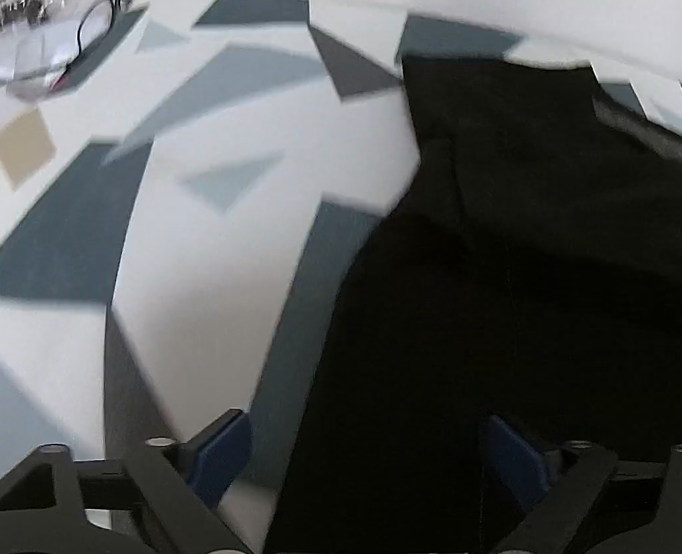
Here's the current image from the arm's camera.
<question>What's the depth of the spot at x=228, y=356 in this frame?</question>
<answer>Depth: 189 millimeters.</answer>
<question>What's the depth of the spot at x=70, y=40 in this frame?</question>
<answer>Depth: 387 millimeters.</answer>
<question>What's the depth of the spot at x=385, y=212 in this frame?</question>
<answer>Depth: 236 millimeters.</answer>
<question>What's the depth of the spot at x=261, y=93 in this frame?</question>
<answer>Depth: 303 millimeters.</answer>
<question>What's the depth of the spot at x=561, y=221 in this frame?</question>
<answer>Depth: 209 millimeters.</answer>
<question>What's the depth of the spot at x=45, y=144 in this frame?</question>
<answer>Depth: 285 millimeters.</answer>
